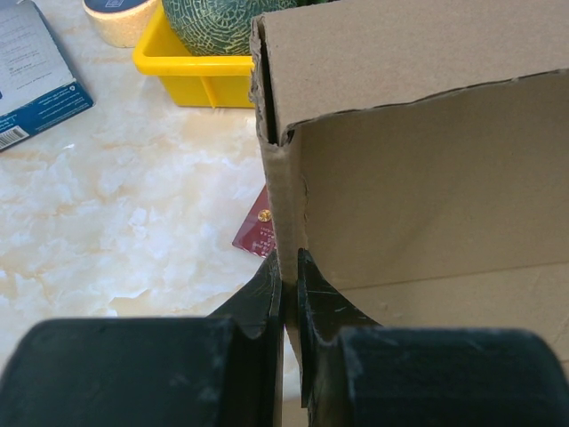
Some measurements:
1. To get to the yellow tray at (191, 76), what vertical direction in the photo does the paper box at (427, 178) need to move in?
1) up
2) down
1
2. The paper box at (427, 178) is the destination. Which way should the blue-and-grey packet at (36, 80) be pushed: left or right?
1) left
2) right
2
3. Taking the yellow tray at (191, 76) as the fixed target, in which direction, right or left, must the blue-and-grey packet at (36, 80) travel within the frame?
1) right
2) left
1
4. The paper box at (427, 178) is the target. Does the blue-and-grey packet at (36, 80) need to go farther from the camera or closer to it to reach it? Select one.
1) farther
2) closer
2
